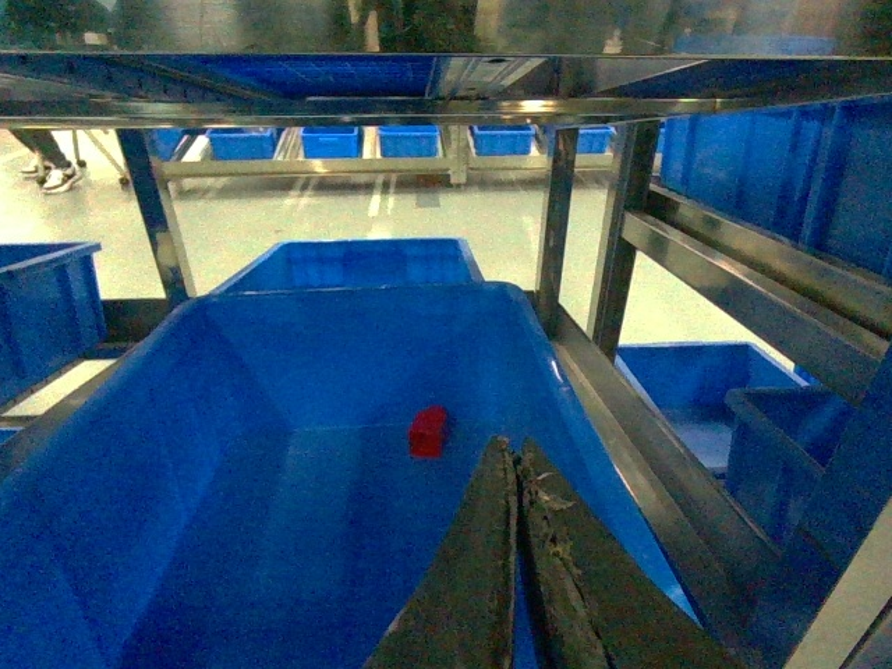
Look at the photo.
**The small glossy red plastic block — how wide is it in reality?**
39 mm

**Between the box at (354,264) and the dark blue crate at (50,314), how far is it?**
475 mm

